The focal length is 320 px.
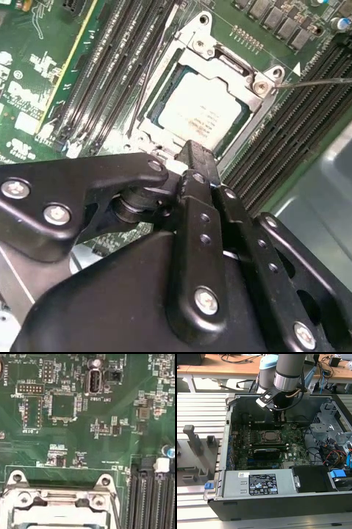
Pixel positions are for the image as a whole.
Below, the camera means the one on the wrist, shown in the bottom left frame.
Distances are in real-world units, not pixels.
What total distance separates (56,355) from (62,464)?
0.068 meters

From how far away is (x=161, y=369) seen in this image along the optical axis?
0.681ft

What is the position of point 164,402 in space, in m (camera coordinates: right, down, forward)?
(0.049, -0.025, 0.210)

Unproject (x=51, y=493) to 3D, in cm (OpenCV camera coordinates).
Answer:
(-2.3, 3.3, 19.9)

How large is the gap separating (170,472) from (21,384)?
10.7 centimetres

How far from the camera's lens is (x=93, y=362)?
18.8 cm

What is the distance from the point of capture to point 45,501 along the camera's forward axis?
19.9cm

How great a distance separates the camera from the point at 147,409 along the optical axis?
20.6 cm

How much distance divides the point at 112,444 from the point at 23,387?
0.220ft

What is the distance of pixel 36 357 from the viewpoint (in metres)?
0.194

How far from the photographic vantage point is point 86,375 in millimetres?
196

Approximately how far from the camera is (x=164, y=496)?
212 mm

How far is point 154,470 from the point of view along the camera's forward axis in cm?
20.2

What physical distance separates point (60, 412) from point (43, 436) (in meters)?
0.019
